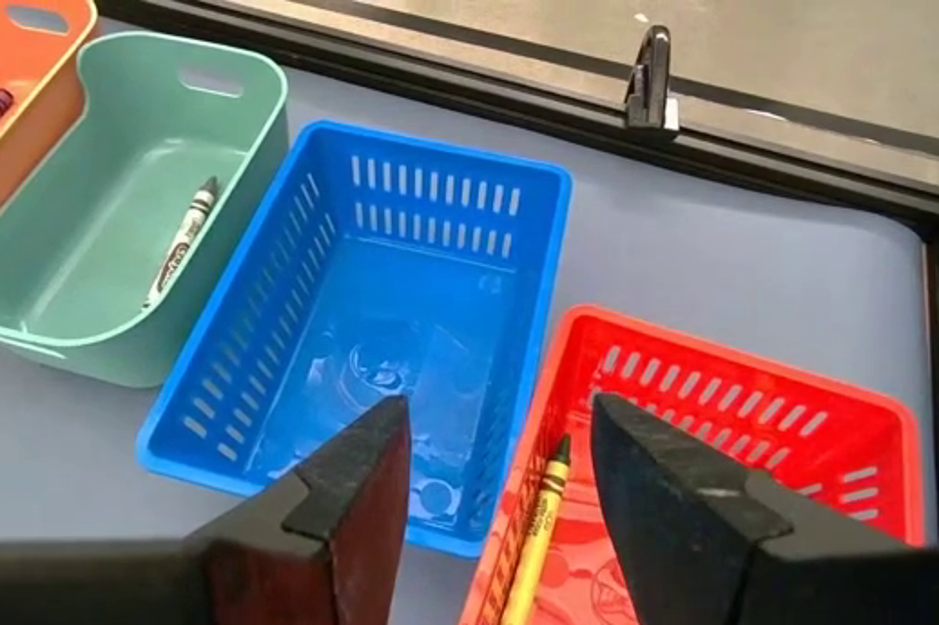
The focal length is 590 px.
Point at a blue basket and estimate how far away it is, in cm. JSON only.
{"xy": [377, 301], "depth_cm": 26.6}
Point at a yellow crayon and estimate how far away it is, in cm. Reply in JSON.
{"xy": [519, 604], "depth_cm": 19.7}
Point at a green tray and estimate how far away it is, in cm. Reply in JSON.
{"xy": [44, 287], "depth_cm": 25.7}
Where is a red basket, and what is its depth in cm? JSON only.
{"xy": [809, 428], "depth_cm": 20.1}
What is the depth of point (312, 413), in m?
0.239
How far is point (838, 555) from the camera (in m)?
0.049
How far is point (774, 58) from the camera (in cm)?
172.3
